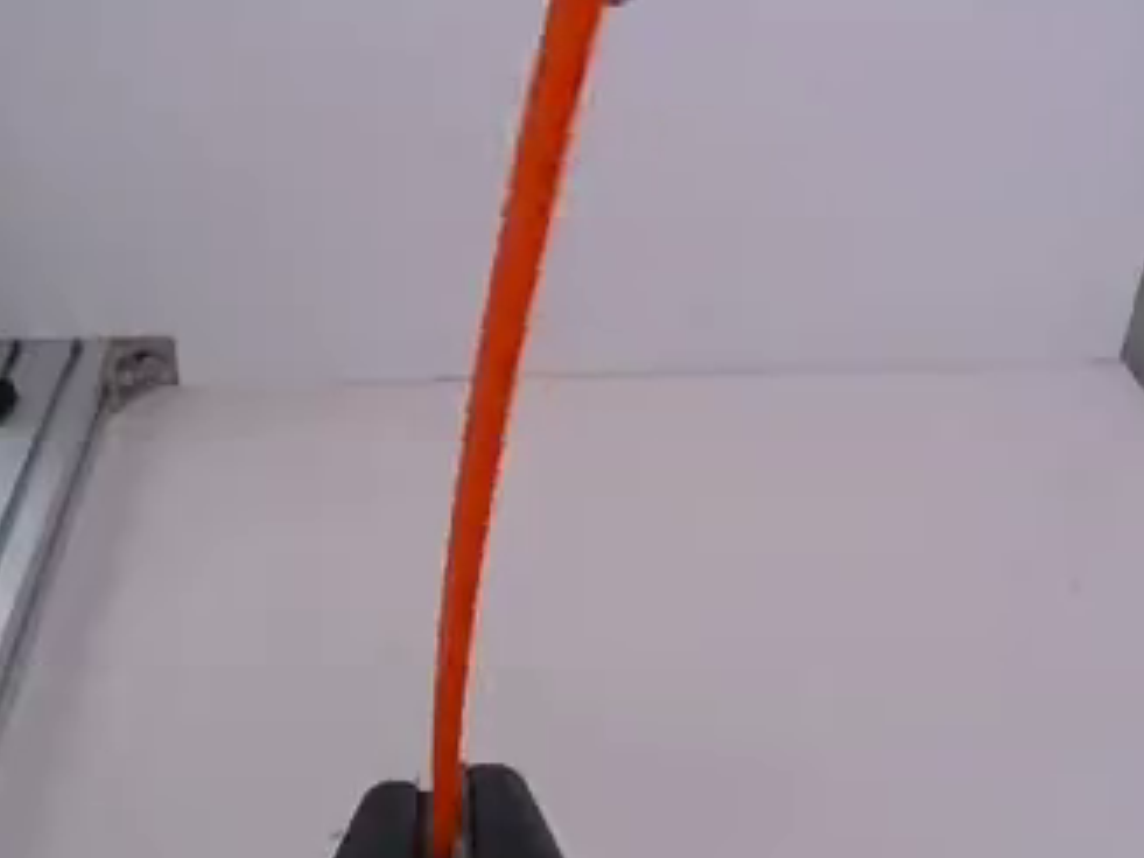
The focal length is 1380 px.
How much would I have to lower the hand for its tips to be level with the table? 0.436 m
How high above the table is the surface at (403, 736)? 0.000 m
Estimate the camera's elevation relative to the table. 0.517 m
